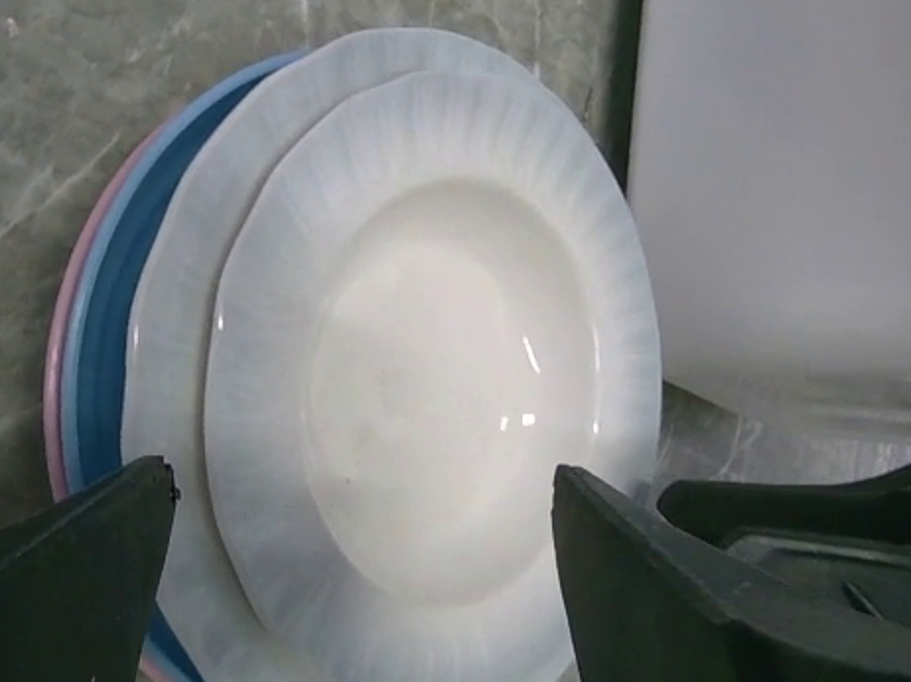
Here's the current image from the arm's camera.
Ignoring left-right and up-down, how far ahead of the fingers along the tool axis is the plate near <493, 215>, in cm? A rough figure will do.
11 centimeters
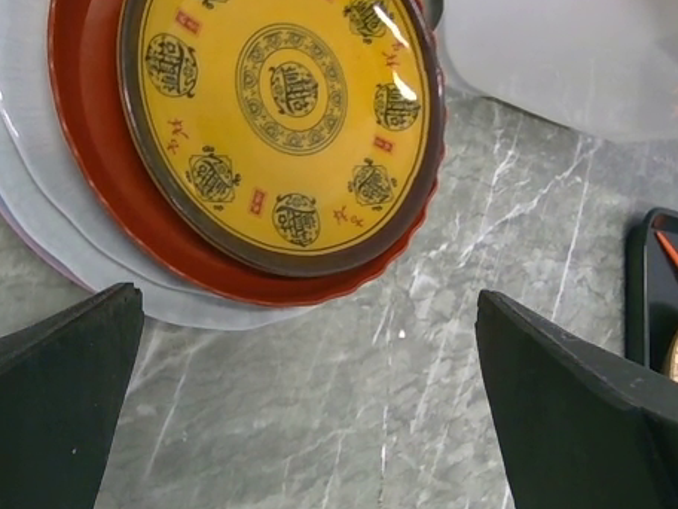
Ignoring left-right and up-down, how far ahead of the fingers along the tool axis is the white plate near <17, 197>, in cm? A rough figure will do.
4 centimeters
